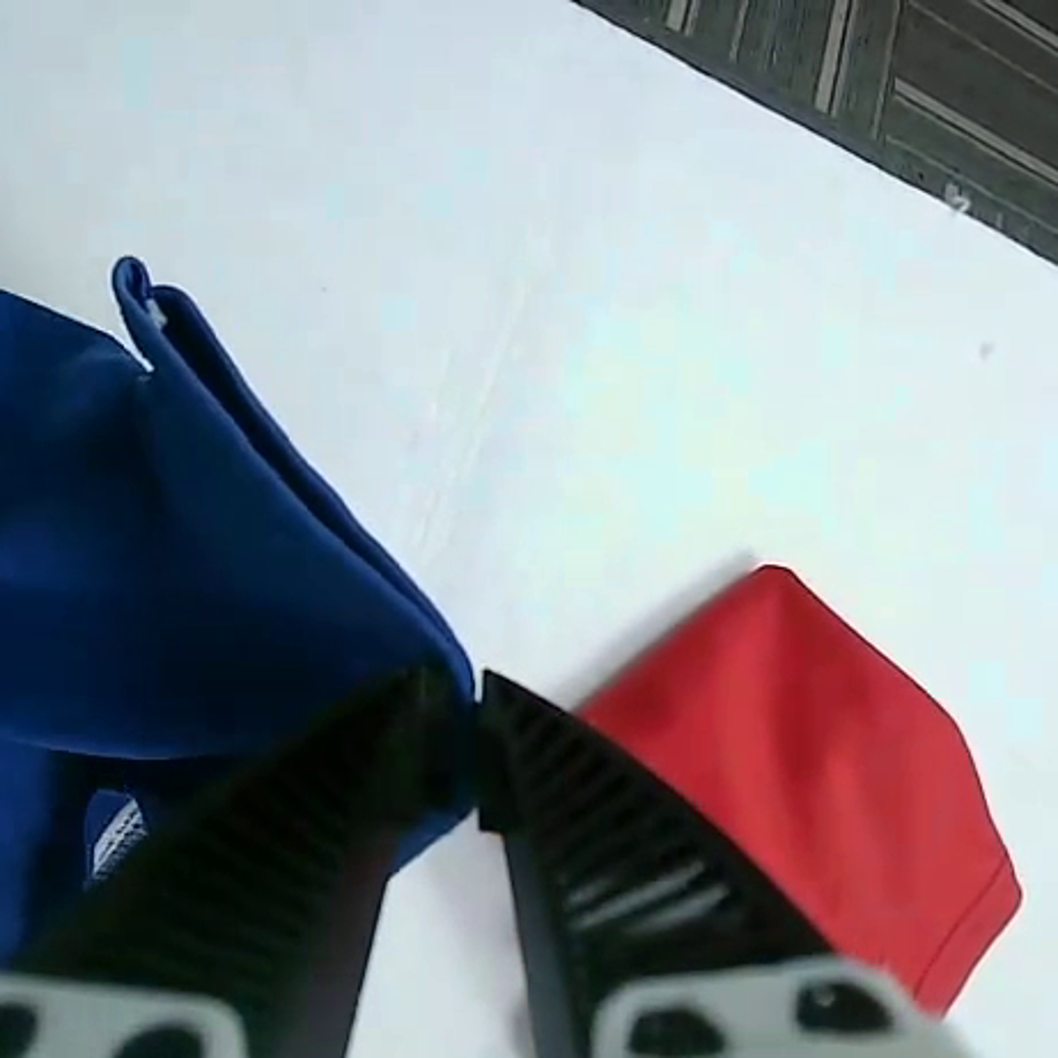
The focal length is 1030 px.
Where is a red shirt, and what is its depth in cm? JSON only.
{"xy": [811, 758], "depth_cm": 34.1}
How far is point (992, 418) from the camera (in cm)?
44.0
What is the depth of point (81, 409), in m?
0.260
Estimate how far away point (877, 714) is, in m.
0.352
